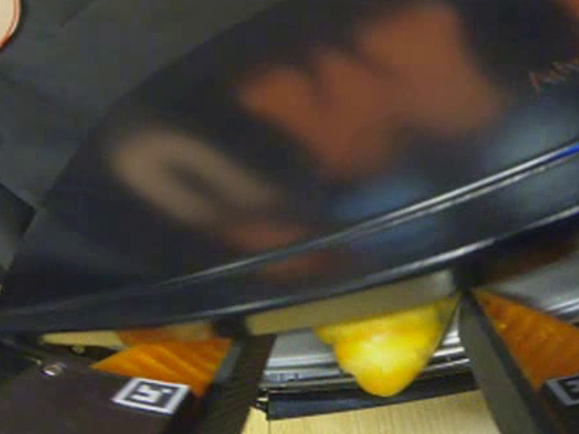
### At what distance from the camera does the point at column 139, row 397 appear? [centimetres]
Close to 7.8 centimetres.

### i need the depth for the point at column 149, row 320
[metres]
Its depth is about 0.109 metres.

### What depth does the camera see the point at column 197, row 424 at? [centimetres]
Maybe 8.1 centimetres.

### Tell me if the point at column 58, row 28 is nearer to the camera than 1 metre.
yep

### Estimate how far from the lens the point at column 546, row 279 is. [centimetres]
About 15.8 centimetres from the camera.

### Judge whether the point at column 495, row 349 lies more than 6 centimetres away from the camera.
yep

